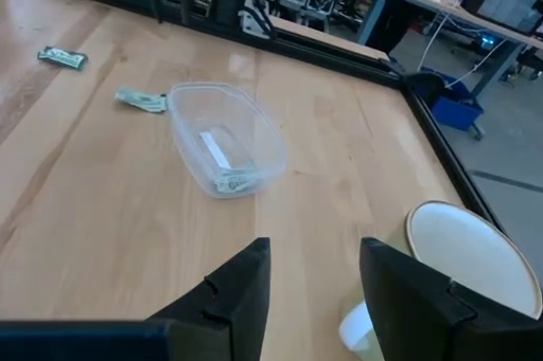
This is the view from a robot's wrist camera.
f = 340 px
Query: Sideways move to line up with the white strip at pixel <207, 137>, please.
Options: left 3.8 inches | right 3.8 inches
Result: left 3.8 inches
